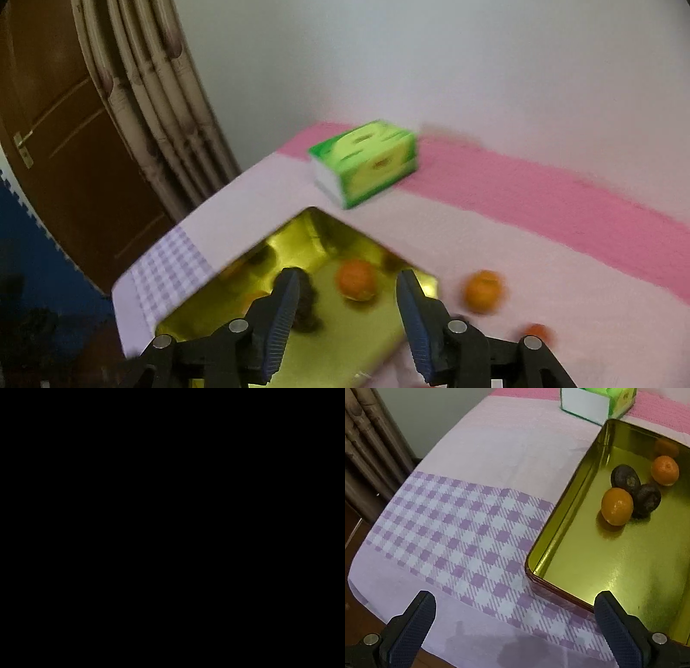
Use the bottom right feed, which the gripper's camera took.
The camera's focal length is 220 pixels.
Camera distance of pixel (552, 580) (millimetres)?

About 203 millimetres

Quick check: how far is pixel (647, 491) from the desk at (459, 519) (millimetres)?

About 216 millimetres

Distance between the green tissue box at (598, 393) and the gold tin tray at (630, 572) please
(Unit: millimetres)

About 263 millimetres

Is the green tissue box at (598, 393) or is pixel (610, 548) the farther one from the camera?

The green tissue box at (598, 393)

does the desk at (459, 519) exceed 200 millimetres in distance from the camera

Yes

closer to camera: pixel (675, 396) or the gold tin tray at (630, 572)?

The gold tin tray at (630, 572)

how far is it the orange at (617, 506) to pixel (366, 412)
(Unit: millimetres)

About 1037 millimetres

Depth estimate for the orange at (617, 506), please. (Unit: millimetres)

About 200 millimetres

